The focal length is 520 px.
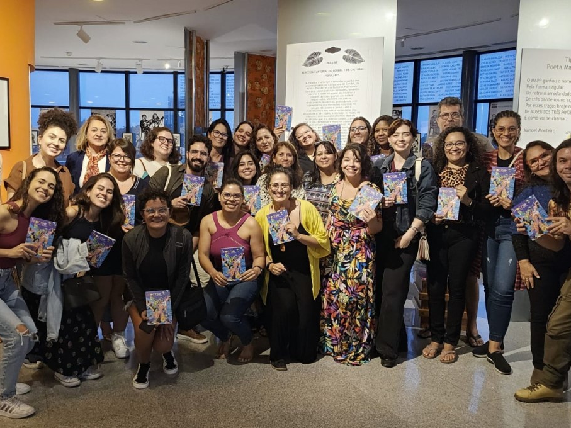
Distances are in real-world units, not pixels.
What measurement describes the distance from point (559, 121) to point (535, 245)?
212 cm

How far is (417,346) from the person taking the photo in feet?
13.9

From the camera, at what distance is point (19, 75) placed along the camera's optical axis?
403cm

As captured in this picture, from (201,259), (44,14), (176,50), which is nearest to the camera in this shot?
(201,259)

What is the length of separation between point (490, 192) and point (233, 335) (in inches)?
87.1

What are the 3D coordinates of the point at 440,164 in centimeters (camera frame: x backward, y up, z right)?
(-385, 36, 113)

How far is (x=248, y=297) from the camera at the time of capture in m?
3.62

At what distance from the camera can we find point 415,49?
1073 centimetres

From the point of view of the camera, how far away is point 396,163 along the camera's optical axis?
3799 millimetres

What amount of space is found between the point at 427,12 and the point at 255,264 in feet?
19.7

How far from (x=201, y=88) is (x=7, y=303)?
7.29m

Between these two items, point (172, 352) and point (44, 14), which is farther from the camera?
point (44, 14)

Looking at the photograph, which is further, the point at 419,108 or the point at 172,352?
the point at 419,108

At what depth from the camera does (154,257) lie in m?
3.26

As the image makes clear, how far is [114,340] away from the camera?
3.81 meters

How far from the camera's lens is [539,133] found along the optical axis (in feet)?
16.2

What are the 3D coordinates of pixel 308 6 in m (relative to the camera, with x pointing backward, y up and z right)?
(-5.53, 2.21, 0.24)

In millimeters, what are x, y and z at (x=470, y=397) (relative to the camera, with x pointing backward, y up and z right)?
(-3325, -1152, 1158)

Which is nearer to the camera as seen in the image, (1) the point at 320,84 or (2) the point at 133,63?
(1) the point at 320,84

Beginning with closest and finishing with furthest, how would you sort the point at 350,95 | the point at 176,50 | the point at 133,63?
the point at 350,95 → the point at 176,50 → the point at 133,63

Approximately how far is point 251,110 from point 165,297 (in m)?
8.38

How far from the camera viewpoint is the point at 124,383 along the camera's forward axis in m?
3.35

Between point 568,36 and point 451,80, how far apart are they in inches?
264
